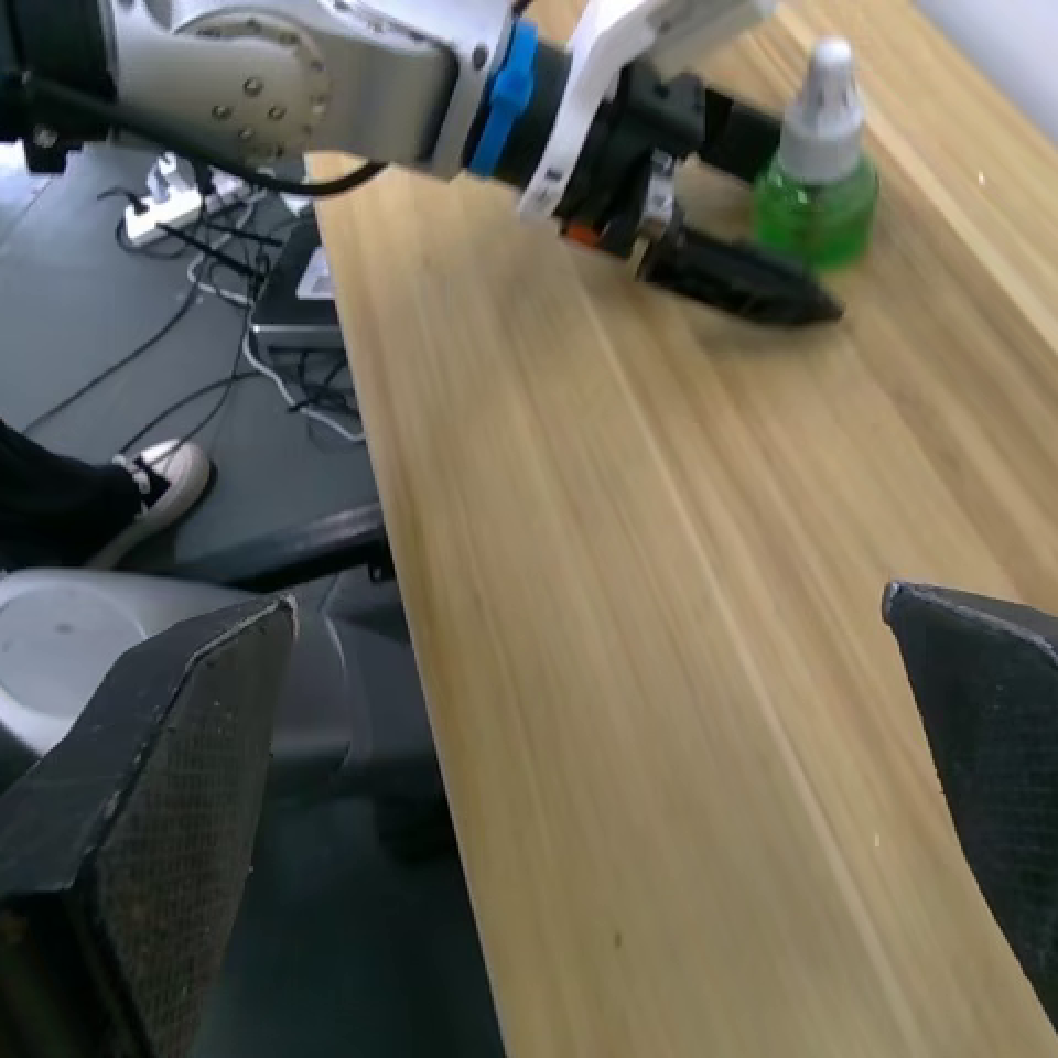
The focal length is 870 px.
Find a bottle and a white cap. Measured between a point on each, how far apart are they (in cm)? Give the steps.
Bottle: at (816, 197), depth ≈ 34.1 cm
White cap: at (821, 133), depth ≈ 33.0 cm
Gap in the image plane ≈ 2.1 cm
Depth gap = 34.1 - 33.0 = 1.1 cm
Distance = √(gap in the image plane² + depth gap²) = √(2.1² + 1.1²) = 2.4 cm
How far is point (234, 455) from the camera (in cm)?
112.6
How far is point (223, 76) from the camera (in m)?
0.261
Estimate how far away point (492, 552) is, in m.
0.327
